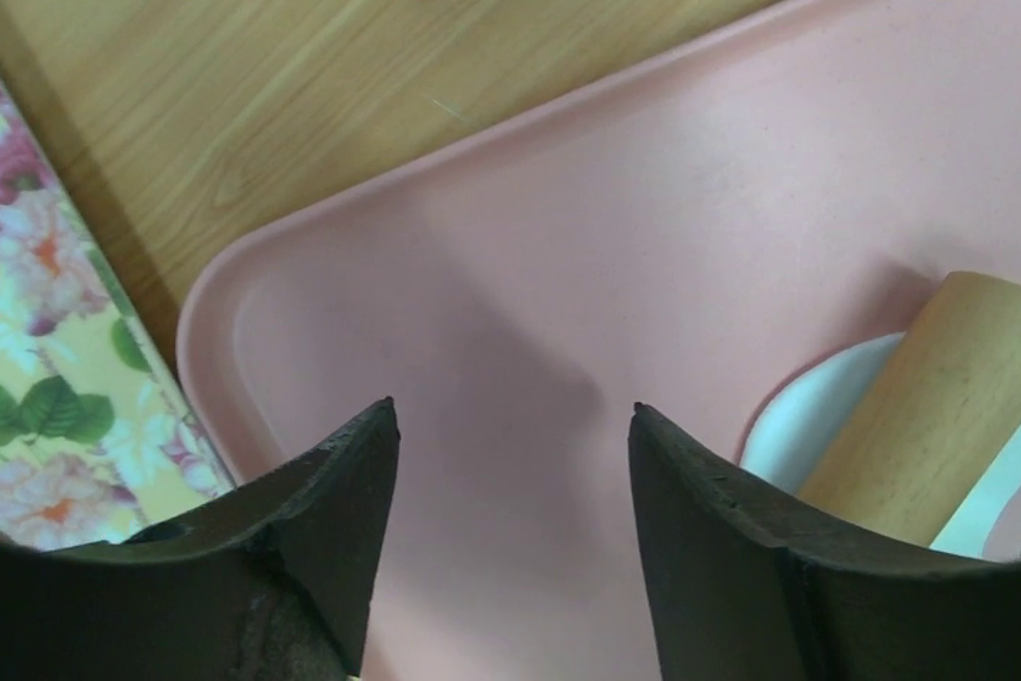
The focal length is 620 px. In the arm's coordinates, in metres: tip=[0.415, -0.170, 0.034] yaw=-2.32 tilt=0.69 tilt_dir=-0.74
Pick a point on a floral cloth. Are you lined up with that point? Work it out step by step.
Floral cloth: at (58, 454)
Spot straight below the gripper: (514, 393)
Offset right in the picture ≈ -0.123 m
Offset up in the picture ≈ -0.019 m
Picture right, in the arm's axes = (cos(yaw), sin(yaw)) = (cos(-2.32), sin(-2.32)) = (-0.681, -0.732)
Picture up, in the arm's axes = (-sin(yaw), cos(yaw)) = (0.732, -0.681)
Move = offset right × picture right + offset up × picture up = -0.123 × (-0.681, -0.732) + (-0.019) × (0.732, -0.681) = (0.070, 0.103) m
Goal = tip + move = (0.415, -0.170) + (0.070, 0.103) = (0.485, -0.067) m
Distance to move = √(0.070² + 0.103²) = 0.125 m
Lined up (within 0.02 m)? 0.125 ≥ 0.02, so no
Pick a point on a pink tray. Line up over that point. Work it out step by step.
Pink tray: at (708, 221)
Spot straight below the gripper: (514, 393)
Offset right in the picture ≈ 0.049 m
Offset up in the picture ≈ 0.046 m
Picture right, in the arm's axes = (cos(yaw), sin(yaw)) = (cos(-2.32), sin(-2.32)) = (-0.681, -0.732)
Picture up, in the arm's axes = (-sin(yaw), cos(yaw)) = (0.732, -0.681)
Move = offset right × picture right + offset up × picture up = 0.049 × (-0.681, -0.732) + 0.046 × (0.732, -0.681) = (0.000, -0.067) m
Goal = tip + move = (0.415, -0.170) + (0.000, -0.067) = (0.415, -0.237) m
Distance to move = √(0.000² + (-0.067)²) = 0.067 m
Lined up before the move (within 0.02 m)? 0.067 ≥ 0.02, so no
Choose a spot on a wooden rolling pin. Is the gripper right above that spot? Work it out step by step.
Wooden rolling pin: at (992, 339)
Spot straight below the gripper: (514, 393)
Offset right in the picture ≈ 0.110 m
Offset up in the picture ≈ 0.021 m
Picture right, in the arm's axes = (cos(yaw), sin(yaw)) = (cos(-2.32), sin(-2.32)) = (-0.681, -0.732)
Picture up, in the arm's axes = (-sin(yaw), cos(yaw)) = (0.732, -0.681)
Move = offset right × picture right + offset up × picture up = 0.110 × (-0.681, -0.732) + 0.021 × (0.732, -0.681) = (-0.060, -0.095) m
Goal = tip + move = (0.415, -0.170) + (-0.060, -0.095) = (0.355, -0.265) m
Distance to move = √((-0.060)² + (-0.095)²) = 0.112 m
Lined up (within 0.02 m)? 0.112 ≥ 0.02, so no
